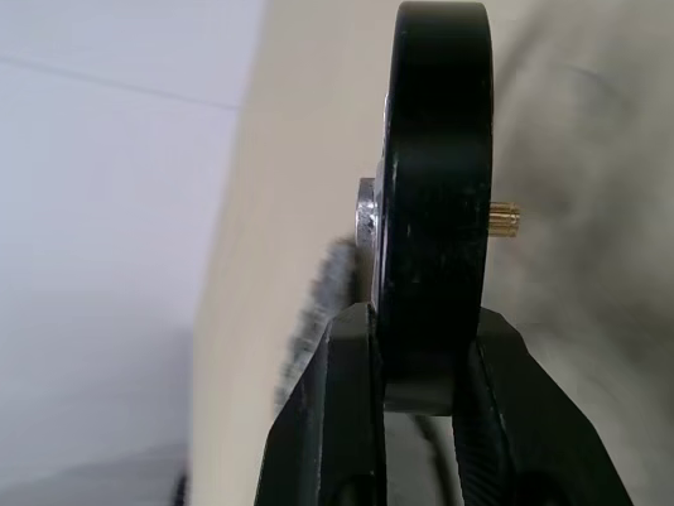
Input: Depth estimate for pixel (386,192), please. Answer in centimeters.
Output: about 7.0 cm
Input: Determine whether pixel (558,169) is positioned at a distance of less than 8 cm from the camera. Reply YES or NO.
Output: NO
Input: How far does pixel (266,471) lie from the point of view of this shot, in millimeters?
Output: about 61 mm
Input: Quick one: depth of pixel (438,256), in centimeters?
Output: about 7.0 cm
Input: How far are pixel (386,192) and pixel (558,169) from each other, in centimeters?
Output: about 6.9 cm
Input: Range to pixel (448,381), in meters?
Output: about 0.077 m
